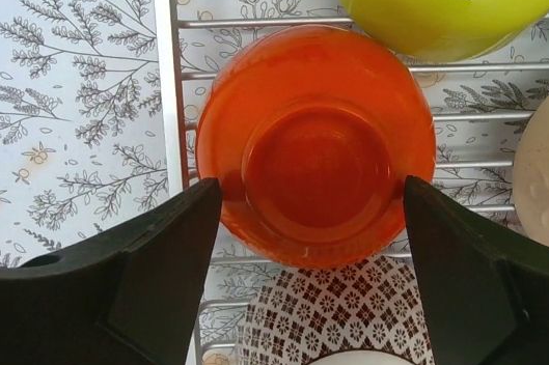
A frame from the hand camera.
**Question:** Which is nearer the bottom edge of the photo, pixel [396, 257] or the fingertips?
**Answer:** Pixel [396, 257].

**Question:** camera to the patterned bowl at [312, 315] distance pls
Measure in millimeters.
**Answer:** Roughly 176 mm.

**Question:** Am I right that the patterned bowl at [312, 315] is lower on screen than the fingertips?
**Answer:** Yes.

